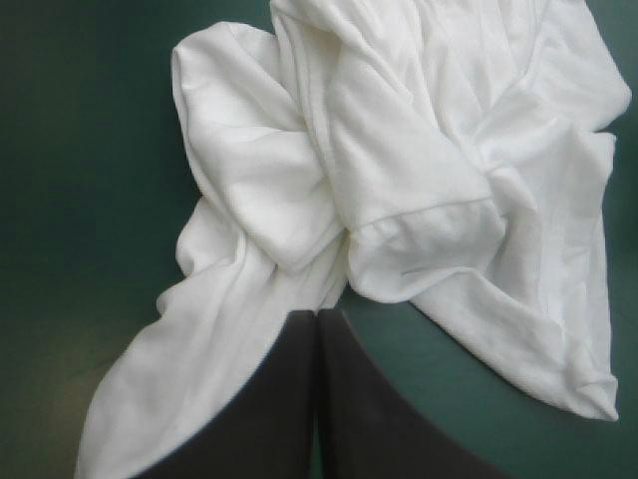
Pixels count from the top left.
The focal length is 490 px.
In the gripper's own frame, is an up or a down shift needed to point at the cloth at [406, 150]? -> up
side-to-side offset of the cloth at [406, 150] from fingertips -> 3.8 cm right
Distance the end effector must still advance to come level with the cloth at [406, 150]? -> 10.2 cm
